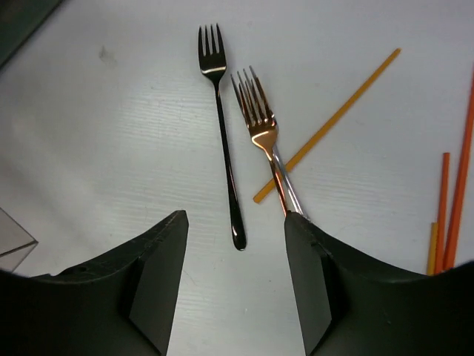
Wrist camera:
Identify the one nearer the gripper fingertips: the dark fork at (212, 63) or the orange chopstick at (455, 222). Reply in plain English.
The dark fork — that one's closer.
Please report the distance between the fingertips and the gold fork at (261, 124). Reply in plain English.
Something like 13.3 centimetres.
